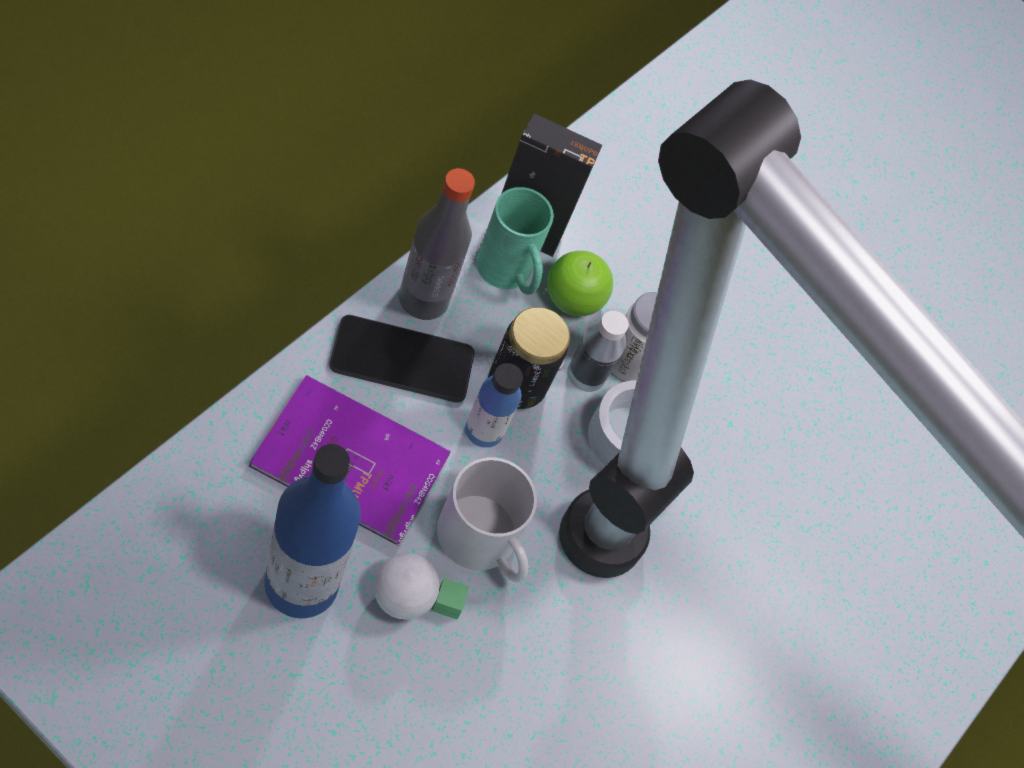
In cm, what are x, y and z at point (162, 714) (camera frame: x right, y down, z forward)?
(-33.5, 31.7, 135.1)

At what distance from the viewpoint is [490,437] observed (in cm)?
153.7

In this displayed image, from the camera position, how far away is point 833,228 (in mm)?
1009

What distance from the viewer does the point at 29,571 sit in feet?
4.552

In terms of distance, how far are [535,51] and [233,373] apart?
3.399 feet

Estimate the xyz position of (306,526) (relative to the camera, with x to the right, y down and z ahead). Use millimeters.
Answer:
(-182, 126, 1247)

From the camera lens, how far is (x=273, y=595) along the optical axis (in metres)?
1.402

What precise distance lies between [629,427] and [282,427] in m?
0.403

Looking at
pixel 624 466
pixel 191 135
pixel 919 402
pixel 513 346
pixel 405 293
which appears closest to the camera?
pixel 919 402

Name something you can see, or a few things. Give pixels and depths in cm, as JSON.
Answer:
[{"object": "ball", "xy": [406, 586], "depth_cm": 139.6}, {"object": "mug", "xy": [510, 248], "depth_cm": 159.1}]

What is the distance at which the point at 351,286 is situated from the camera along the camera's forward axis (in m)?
2.684

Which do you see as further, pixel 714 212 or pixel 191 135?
pixel 191 135

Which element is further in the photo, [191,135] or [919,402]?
[191,135]

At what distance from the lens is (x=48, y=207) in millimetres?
2623

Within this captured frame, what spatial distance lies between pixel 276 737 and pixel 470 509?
0.316m

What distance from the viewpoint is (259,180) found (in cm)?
275.2

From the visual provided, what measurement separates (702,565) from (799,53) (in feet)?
2.607

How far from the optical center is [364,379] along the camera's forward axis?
5.131 feet
